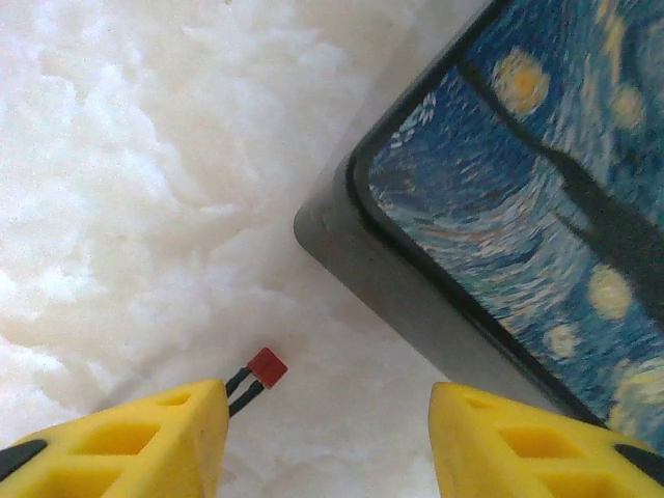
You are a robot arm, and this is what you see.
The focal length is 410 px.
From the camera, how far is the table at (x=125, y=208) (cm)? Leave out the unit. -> 16.1
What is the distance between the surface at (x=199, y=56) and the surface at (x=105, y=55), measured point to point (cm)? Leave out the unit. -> 3.7
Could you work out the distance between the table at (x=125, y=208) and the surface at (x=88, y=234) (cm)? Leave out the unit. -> 1.7
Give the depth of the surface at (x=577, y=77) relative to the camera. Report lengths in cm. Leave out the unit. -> 11.5
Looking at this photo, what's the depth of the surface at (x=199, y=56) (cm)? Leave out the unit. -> 17.3
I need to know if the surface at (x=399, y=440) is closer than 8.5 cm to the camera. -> nope
